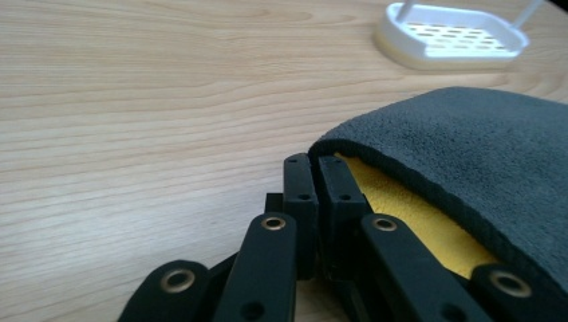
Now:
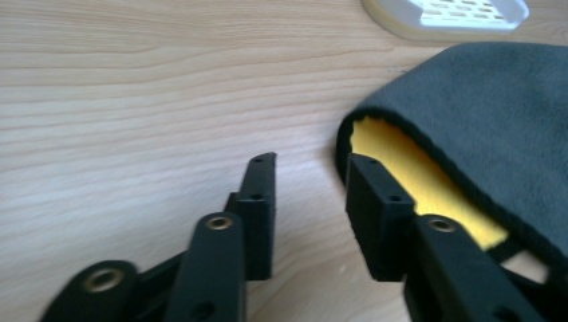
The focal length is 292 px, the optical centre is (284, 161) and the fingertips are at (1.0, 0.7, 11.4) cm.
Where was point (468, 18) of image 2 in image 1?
[470, 49]
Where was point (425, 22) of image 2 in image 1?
[430, 54]
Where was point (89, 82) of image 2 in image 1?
[164, 108]
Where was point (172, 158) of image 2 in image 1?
[227, 162]
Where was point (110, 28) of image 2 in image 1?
[178, 70]
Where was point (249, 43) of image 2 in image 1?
[282, 77]
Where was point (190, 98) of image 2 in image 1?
[239, 118]
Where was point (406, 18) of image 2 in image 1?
[413, 52]
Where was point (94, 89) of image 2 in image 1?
[168, 113]
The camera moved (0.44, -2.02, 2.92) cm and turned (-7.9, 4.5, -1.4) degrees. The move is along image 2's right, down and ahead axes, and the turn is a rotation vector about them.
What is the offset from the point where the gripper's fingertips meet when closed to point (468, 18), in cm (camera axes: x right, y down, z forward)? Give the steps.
Match in image 1: (470, 49)
Lens distortion: small
With the camera's turn undone = (470, 49) rotated by (7.9, -4.5, 1.4) degrees = (453, 11)
Disparity in x = 453 - 468 = -15 px
Pixels from centre = 453 - 284 = 169 px
Depth = (focal length × move right - pixels from centre × move ahead) / disparity = (292 × 0.44 - 169 × 2.92) / (-15) = (128.48 - 493.48) / (-15) = -365 / (-15) = 24.3 cm
Right of the camera ≈ 15.5 cm
Down from the camera ≈ -12.1 cm
Offset = (right, down, depth) - fingertips = (15.5, -12.1, 24.3) - (1.0, 0.7, 11.4) = (14.5, -12.8, 12.9) cm
Is that point where the fingertips would close? no
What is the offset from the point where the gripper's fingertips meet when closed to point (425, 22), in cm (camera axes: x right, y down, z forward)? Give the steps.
Match in image 1: (430, 54)
Lens distortion: small
With the camera's turn undone = (430, 54) rotated by (7.9, -4.5, 1.4) degrees = (413, 14)
Disparity in x = 413 - 425 = -12 px
Pixels from centre = 413 - 284 = 129 px
Depth = (focal length × move right - pixels from centre × move ahead) / disparity = (292 × 0.44 - 129 × 2.92) / (-12) = (128.48 - 376.68) / (-12) = -248.2 / (-12) = 20.7 cm
Right of the camera ≈ 10.2 cm
Down from the camera ≈ -10.0 cm
Offset = (right, down, depth) - fingertips = (10.2, -10.0, 20.7) - (1.0, 0.7, 11.4) = (9.2, -10.7, 9.3) cm
Is that point where the fingertips would close? no
